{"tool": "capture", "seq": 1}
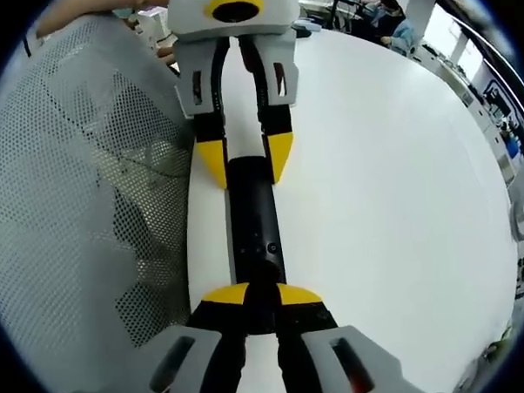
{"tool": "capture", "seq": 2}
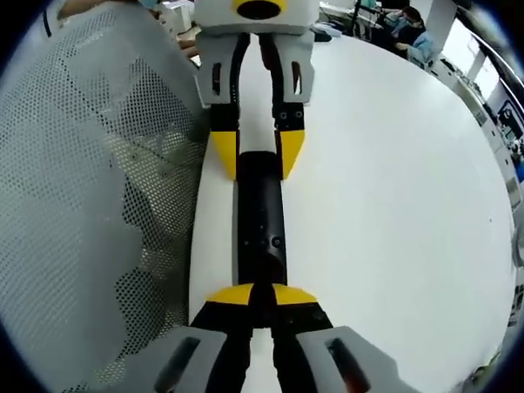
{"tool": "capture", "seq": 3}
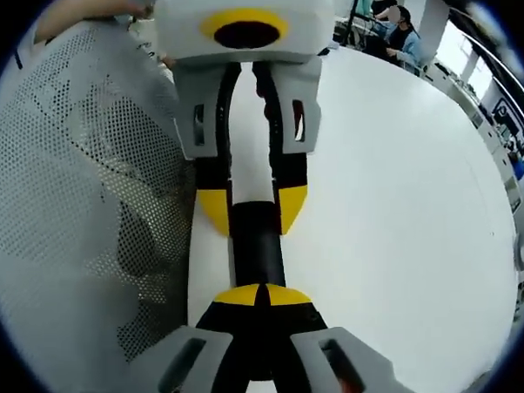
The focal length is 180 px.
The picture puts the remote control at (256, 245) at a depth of 5.3 inches.
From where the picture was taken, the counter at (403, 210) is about 6.6 inches away.
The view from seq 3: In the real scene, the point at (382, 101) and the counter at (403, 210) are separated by 9.6 inches, point to point.
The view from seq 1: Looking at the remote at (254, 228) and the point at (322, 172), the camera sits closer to the remote at (254, 228).
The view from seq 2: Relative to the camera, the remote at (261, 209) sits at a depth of 5.8 inches.
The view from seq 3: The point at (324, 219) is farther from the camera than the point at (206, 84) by 2.9 inches.
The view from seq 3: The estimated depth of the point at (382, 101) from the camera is 10.8 inches.
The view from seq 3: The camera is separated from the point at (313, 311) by 2.8 inches.
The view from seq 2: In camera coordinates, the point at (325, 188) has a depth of 6.8 inches.
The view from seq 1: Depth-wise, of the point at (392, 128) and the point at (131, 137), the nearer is the point at (131, 137).
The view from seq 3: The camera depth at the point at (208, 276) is 5.5 inches.
